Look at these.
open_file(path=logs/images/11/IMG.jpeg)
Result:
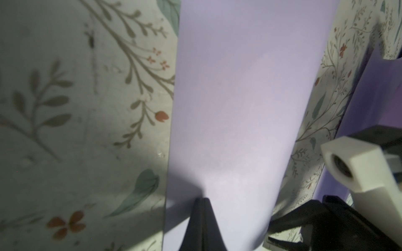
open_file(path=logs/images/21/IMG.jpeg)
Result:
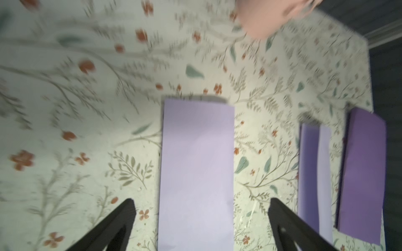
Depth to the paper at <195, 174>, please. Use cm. The paper at <195, 174> sits about 20.6 cm away.
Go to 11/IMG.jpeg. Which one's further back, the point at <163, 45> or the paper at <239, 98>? It's the paper at <239, 98>.
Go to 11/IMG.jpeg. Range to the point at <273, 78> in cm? It's about 9.1 cm away.
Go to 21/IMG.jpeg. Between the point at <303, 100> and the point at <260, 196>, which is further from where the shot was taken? My answer is the point at <303, 100>.
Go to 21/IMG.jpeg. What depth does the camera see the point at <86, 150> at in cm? 15.7 cm from the camera.
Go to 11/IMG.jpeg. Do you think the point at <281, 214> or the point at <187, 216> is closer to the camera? The nearer one is the point at <187, 216>.
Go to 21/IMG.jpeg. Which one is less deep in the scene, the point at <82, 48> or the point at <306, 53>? The point at <82, 48> is nearer.
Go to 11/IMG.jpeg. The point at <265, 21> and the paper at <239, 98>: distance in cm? I get 4.1 cm.
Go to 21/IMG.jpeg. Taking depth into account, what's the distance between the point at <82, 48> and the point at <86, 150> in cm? About 11.0 cm apart.
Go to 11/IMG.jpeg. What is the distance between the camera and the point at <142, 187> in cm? Roughly 7.3 cm.
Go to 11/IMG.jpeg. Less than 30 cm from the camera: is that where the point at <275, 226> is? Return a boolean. true
